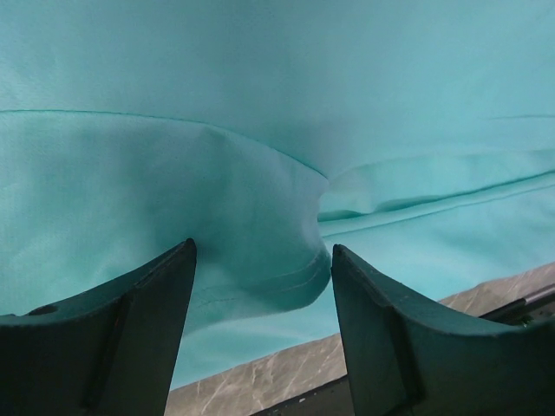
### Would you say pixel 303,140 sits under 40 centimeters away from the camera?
yes

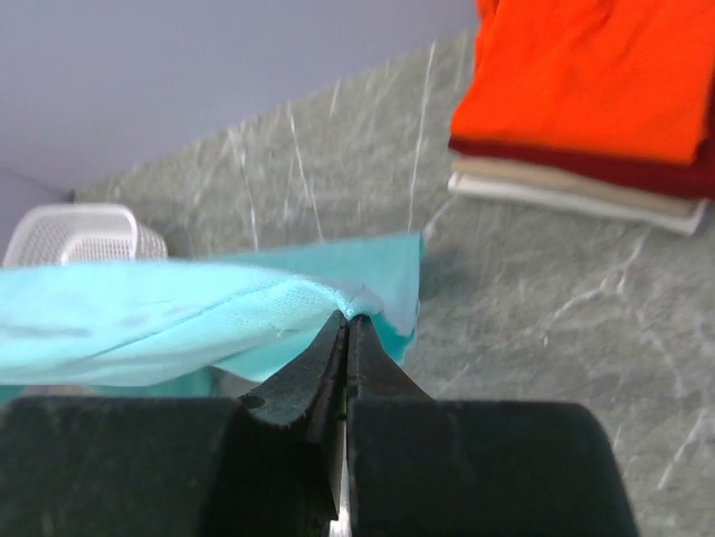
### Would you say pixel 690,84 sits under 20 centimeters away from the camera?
no

